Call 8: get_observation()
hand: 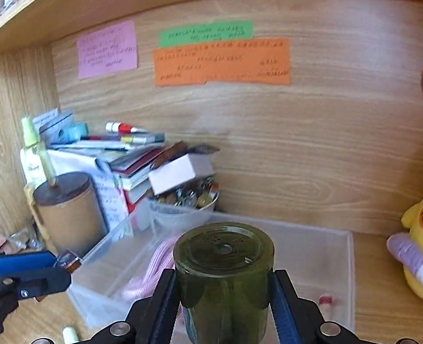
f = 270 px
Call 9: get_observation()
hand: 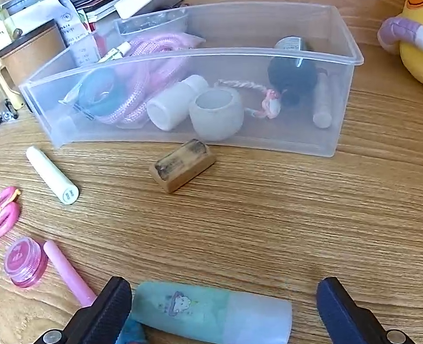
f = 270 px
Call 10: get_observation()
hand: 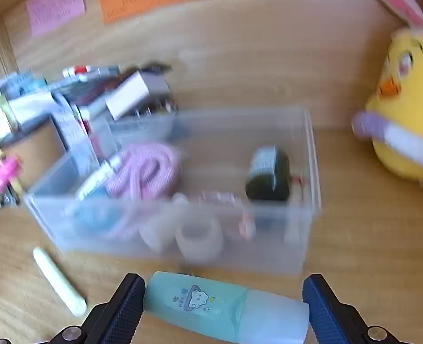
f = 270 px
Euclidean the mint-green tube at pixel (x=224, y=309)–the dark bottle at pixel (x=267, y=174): 6.2 in
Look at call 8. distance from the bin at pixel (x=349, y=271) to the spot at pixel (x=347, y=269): 0.3 in
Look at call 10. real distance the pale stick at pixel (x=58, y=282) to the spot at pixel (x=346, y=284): 9.9 in
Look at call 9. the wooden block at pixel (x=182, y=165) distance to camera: 6.8 in
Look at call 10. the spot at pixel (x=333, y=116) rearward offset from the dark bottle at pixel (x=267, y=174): 5.3 in
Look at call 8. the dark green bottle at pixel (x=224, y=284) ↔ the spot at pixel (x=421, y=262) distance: 9.0 in
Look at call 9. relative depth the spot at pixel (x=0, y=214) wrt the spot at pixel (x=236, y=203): 1.1 in
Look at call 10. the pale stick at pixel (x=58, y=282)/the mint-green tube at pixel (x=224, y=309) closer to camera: the mint-green tube
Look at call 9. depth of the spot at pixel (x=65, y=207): 7.2 in
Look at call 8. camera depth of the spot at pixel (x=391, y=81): 10.9 in
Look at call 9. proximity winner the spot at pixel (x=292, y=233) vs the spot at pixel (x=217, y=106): the spot at pixel (x=292, y=233)
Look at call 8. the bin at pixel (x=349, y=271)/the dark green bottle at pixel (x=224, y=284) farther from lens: the bin
